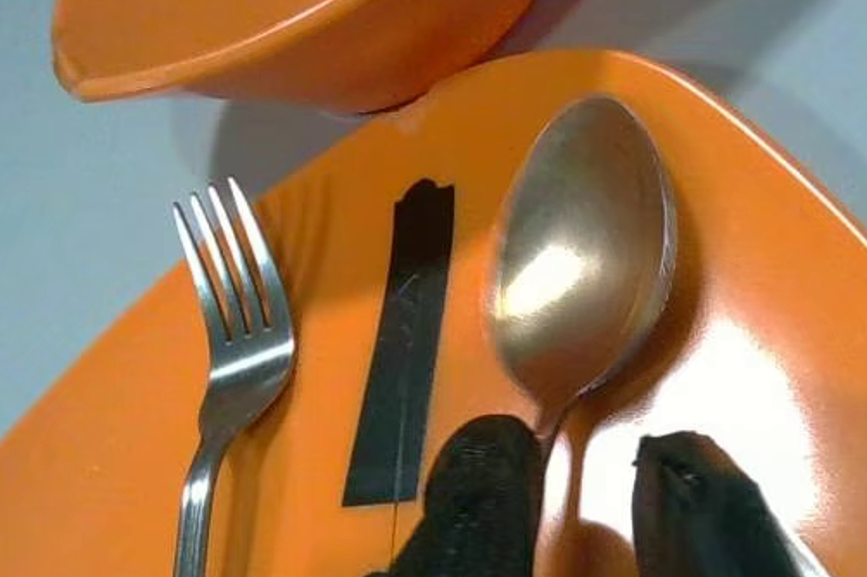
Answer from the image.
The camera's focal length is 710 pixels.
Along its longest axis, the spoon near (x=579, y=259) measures 2 in.
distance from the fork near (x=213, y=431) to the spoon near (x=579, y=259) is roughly 4 in
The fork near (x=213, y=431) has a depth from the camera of 6 in.
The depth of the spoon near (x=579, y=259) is 4 in.
